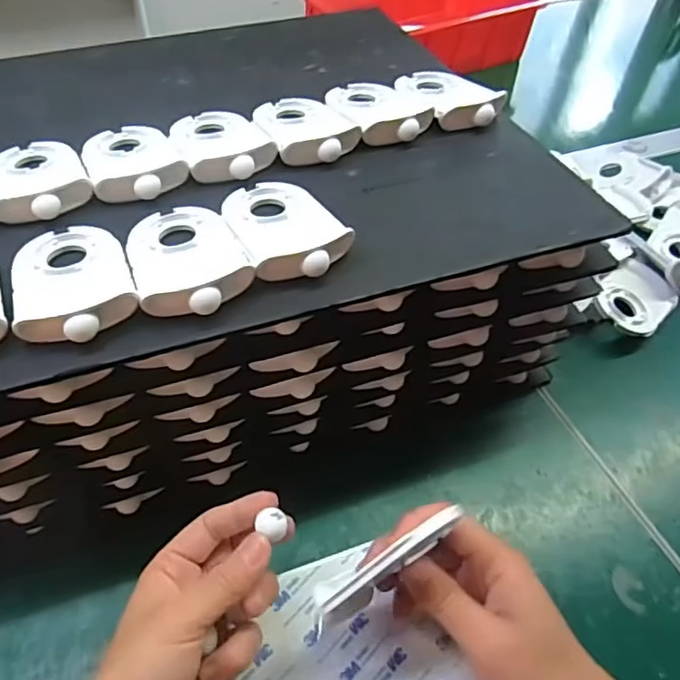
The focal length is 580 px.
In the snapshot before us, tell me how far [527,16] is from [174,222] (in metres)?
0.69

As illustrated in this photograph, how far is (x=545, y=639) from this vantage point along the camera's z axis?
0.967 feet

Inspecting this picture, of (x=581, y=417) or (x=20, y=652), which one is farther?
(x=581, y=417)

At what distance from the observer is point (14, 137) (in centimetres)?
37.5

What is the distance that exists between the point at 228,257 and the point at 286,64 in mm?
258

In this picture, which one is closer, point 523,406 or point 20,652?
point 20,652

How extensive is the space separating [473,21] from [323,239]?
60.7 centimetres

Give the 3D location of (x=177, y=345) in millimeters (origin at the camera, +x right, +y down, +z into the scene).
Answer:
(-80, 2, 277)

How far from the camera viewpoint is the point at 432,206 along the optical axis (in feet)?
1.18

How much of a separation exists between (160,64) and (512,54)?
1.844 feet

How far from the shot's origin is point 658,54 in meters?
1.25

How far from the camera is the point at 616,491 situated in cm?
43.2

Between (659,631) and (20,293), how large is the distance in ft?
1.33

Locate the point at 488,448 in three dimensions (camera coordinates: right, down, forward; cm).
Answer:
(10.8, 7.8, 44.8)

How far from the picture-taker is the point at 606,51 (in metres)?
1.43

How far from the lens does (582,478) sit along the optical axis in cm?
43.6

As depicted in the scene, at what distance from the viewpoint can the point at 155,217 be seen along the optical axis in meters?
0.33

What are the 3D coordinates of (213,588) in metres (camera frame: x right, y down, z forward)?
(-0.062, 0.118, 0.283)

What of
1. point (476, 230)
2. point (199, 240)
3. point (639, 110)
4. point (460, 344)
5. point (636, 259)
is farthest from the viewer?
point (639, 110)

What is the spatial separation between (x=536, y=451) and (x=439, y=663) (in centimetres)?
16.8

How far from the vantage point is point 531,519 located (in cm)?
41.2

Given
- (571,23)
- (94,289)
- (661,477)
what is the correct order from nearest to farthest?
(94,289), (661,477), (571,23)

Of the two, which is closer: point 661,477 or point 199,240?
point 199,240
